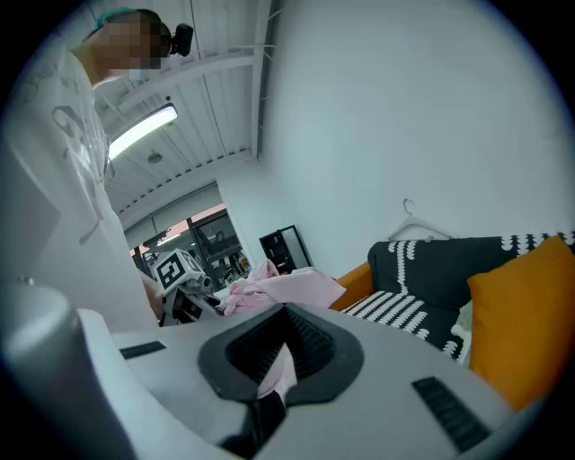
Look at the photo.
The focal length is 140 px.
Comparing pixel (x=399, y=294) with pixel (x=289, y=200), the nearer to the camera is pixel (x=399, y=294).
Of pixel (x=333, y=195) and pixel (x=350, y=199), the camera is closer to pixel (x=350, y=199).
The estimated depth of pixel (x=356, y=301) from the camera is 30.3 inches.
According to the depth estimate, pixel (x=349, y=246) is 46.9 inches from the camera.
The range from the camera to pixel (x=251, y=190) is 99.2 inches.
